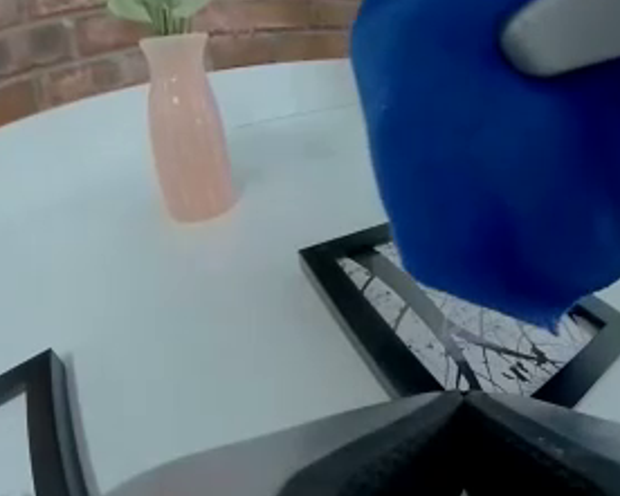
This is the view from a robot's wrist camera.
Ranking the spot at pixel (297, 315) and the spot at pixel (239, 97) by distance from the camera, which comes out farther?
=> The spot at pixel (239, 97), it's more distant.
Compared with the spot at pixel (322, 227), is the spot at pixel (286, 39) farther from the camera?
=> Yep
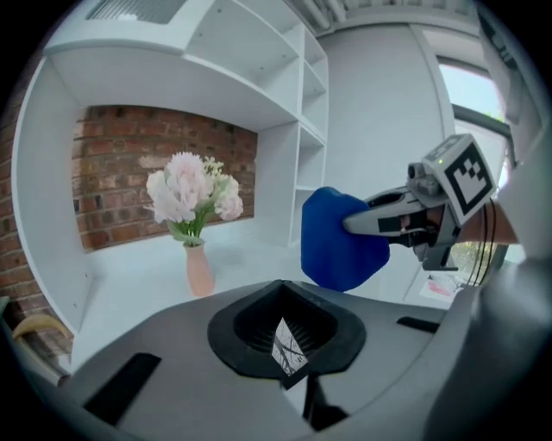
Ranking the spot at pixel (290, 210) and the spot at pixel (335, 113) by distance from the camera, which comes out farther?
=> The spot at pixel (335, 113), it's more distant.
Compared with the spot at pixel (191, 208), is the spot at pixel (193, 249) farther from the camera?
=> Yep
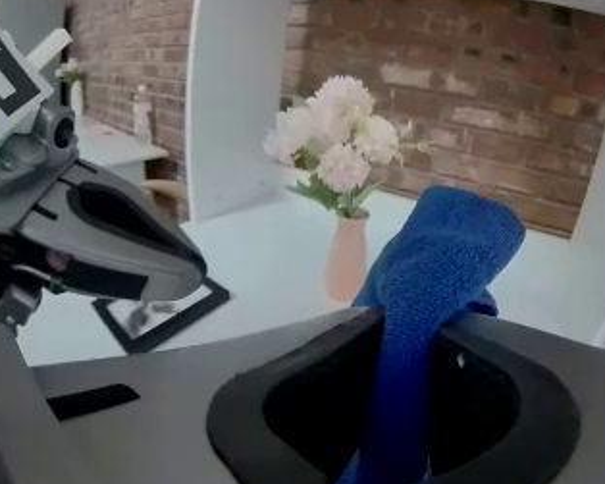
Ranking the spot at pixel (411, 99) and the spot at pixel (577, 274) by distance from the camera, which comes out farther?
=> The spot at pixel (411, 99), it's more distant.
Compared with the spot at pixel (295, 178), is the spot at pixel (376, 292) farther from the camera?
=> Nope
